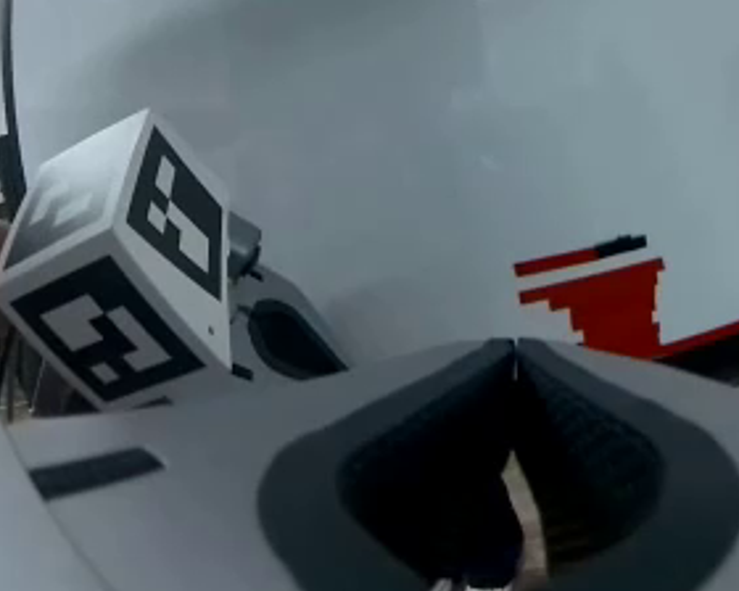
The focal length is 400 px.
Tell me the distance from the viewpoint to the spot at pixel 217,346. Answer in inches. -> 6.2 inches
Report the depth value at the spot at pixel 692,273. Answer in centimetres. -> 22.5 centimetres
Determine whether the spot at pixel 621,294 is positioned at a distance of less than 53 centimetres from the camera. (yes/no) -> yes
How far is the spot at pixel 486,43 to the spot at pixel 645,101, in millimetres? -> 114 millimetres
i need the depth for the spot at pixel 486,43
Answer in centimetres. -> 20.9 centimetres
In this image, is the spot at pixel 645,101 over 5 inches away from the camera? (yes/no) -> yes
